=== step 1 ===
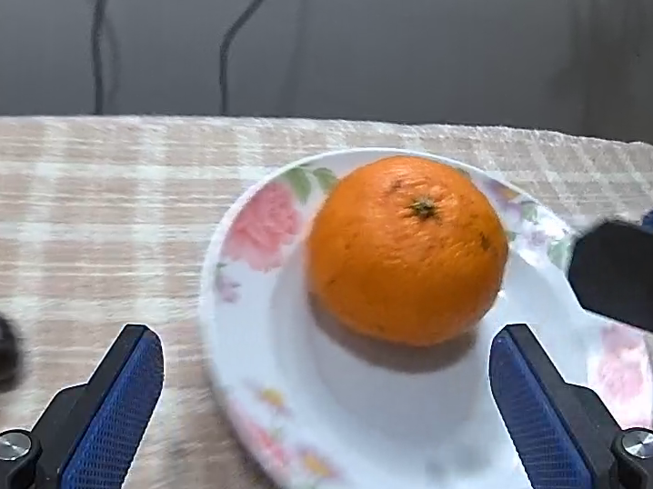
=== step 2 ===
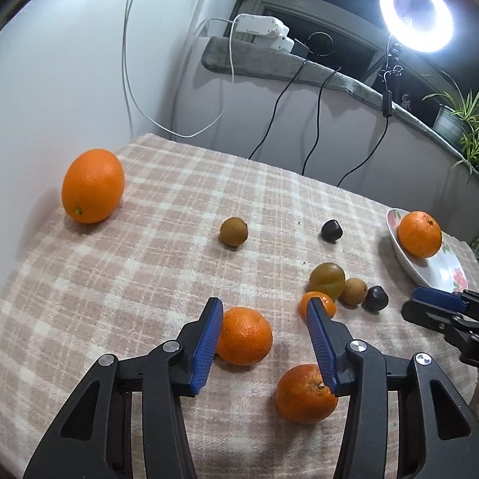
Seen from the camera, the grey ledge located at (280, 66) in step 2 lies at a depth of 35 centimeters.
